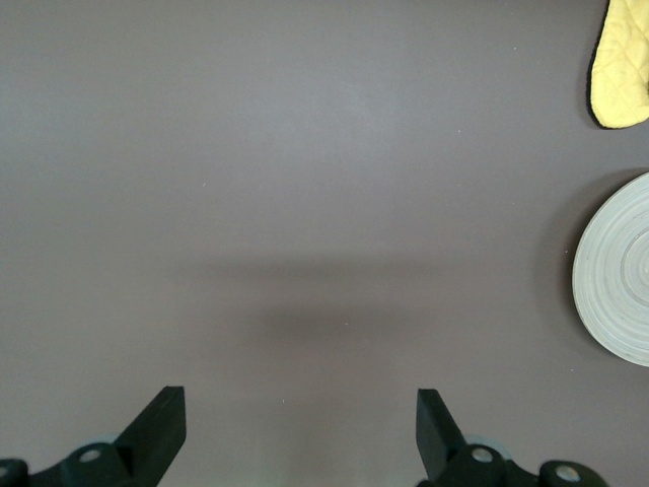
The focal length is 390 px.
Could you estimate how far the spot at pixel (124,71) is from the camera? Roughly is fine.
Around 54 centimetres.

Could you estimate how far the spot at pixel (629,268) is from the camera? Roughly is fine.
Around 57 centimetres.

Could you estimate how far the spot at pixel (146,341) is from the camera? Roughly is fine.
Around 61 centimetres.

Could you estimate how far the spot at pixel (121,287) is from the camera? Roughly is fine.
Around 59 centimetres.

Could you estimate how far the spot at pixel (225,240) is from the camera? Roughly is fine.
Around 58 centimetres.

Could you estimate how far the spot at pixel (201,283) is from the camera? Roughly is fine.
Around 59 centimetres.

